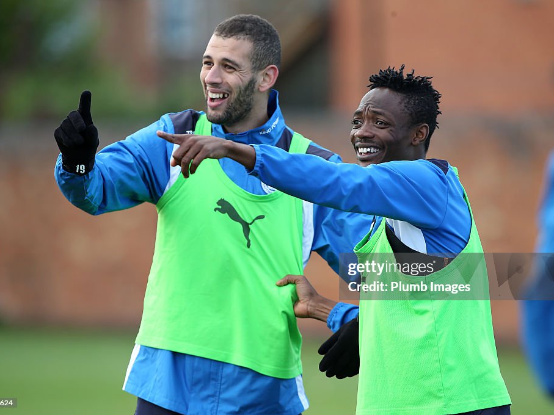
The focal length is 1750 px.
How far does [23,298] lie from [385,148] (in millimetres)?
26947

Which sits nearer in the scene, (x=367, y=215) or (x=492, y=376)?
(x=492, y=376)

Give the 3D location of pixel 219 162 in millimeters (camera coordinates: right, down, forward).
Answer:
(-294, -230, 8953)

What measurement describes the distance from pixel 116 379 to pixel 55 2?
75.6 ft

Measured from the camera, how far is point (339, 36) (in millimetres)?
45186

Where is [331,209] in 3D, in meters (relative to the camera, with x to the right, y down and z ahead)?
(0.28, 0.01, 9.11)

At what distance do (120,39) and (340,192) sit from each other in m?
61.0

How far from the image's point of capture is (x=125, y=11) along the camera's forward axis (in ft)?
220

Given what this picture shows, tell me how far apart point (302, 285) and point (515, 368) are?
1852cm

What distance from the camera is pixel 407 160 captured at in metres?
7.94

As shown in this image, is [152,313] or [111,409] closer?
[152,313]

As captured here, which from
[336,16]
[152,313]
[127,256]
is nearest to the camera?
[152,313]

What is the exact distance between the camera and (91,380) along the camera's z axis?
954 inches

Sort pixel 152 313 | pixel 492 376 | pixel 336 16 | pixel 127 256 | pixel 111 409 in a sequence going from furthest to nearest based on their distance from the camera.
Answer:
pixel 336 16 > pixel 127 256 > pixel 111 409 > pixel 152 313 > pixel 492 376

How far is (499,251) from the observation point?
29.9 meters

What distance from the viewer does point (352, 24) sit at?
43.6 metres

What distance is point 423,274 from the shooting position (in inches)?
291

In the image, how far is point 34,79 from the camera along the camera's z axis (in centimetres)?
4335

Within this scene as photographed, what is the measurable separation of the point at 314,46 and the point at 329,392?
30.3 m

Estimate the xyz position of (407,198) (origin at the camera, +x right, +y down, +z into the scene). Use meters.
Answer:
(0.53, -0.04, 7.09)

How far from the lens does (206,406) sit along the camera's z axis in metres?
8.45

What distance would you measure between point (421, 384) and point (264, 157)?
3.86 ft
